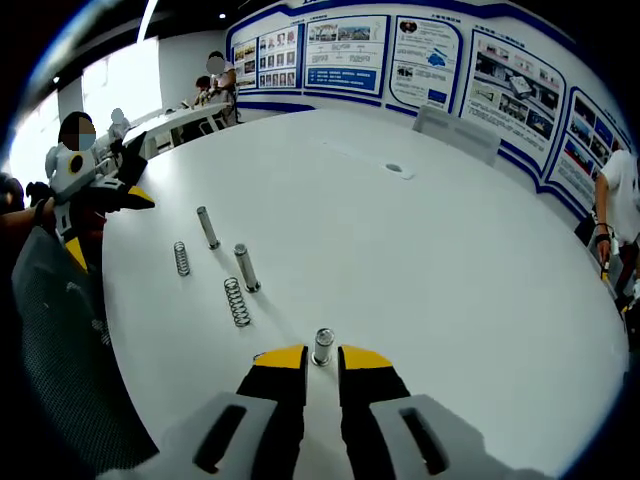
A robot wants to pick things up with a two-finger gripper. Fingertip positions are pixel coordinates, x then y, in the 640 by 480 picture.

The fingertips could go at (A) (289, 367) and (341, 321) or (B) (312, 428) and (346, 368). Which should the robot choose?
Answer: A

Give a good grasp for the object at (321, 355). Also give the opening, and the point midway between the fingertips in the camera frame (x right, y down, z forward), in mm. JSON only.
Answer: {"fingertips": [[305, 379], [339, 323]], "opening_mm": 52, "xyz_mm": [0, 77, 143]}

